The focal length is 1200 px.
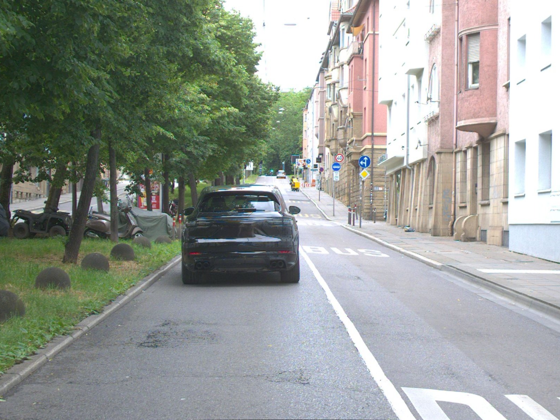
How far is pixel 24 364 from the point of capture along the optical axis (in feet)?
32.9

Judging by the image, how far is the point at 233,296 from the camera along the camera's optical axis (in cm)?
1804

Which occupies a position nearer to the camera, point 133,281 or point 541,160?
point 133,281

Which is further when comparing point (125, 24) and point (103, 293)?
point (103, 293)

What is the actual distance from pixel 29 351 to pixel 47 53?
5.14 meters

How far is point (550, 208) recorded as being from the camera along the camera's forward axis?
94.5 ft

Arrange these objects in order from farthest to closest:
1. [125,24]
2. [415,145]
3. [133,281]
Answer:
[415,145], [133,281], [125,24]

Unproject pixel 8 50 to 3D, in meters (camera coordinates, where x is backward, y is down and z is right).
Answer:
(-13.54, -1.79, -3.06)

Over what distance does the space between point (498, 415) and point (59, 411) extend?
10.2ft

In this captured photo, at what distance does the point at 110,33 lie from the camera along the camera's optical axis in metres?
15.3

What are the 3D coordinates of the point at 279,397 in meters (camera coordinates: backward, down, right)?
(-9.03, 1.40, -0.01)

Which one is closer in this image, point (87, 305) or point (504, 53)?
point (87, 305)

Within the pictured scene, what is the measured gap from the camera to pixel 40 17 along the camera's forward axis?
1508 centimetres

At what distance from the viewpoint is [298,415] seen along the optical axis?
8.36 metres

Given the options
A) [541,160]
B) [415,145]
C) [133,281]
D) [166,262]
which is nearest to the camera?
[133,281]

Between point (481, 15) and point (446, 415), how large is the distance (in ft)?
99.6

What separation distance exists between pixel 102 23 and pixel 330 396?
6949 mm

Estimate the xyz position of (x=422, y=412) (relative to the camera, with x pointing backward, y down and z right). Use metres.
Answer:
(-8.52, 1.43, 1.01)

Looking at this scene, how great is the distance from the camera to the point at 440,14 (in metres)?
48.0

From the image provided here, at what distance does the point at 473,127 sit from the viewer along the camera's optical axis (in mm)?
37864

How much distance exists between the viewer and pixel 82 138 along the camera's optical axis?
2084 cm

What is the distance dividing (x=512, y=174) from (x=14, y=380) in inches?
1094

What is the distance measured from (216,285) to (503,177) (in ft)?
60.6
